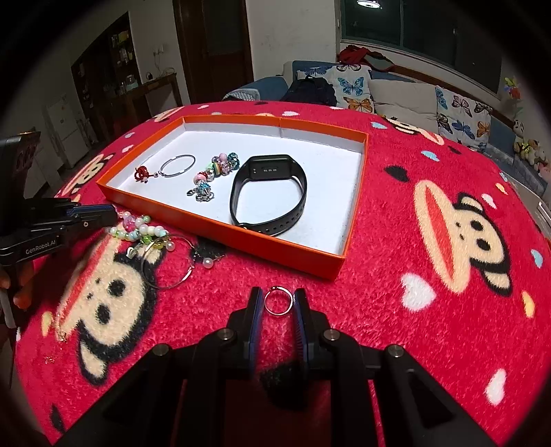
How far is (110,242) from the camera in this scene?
0.17 meters

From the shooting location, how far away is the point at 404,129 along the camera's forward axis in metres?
0.31

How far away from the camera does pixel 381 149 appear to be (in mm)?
251

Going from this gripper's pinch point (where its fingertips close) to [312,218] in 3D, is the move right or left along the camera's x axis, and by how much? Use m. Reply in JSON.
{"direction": "right", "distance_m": 0.028}

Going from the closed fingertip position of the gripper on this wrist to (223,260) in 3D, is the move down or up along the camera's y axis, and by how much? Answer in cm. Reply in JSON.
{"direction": "up", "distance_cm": 2.0}

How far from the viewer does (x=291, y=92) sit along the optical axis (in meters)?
1.24

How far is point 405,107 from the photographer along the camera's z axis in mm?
1154

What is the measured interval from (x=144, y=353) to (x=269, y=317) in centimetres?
9.0

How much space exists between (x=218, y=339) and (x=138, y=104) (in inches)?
129.21

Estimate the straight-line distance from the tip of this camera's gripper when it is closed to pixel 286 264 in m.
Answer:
0.02

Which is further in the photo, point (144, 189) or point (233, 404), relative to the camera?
point (144, 189)

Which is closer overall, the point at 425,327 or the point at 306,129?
the point at 425,327

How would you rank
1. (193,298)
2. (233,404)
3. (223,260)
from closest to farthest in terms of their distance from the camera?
(233,404), (193,298), (223,260)

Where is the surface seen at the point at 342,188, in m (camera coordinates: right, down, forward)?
(0.065, -0.048, 0.196)

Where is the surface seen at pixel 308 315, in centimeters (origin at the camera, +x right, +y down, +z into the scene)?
(1.4, 3.4, 8.9)

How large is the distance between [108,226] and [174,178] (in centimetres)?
9.6

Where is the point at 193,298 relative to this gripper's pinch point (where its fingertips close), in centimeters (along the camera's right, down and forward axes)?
(-5.8, 0.5, 0.4)

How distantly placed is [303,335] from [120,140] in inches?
23.55

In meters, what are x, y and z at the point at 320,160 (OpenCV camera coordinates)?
(0.050, -0.090, 0.229)

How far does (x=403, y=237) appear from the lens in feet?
0.52

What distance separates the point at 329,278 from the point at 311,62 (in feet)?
6.27

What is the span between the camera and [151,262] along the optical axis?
15.3cm

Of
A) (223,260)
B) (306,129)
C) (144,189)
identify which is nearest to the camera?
(223,260)

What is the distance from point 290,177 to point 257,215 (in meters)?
0.06

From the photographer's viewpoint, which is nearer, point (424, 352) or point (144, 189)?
point (424, 352)

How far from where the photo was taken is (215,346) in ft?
0.22

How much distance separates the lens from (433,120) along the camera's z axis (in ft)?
3.61
